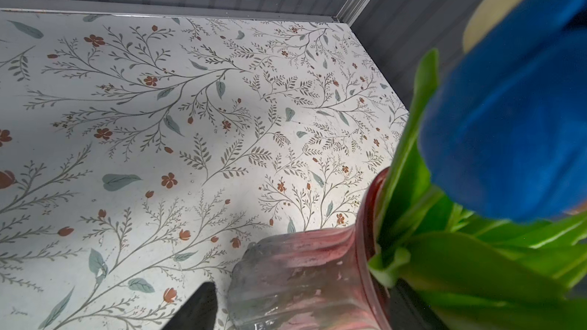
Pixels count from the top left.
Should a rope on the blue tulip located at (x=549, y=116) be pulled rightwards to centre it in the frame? no
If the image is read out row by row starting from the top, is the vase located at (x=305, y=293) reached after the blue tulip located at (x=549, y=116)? yes
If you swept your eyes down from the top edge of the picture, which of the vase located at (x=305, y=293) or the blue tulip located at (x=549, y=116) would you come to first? the blue tulip
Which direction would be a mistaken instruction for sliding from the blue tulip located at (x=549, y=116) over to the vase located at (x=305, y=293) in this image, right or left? right
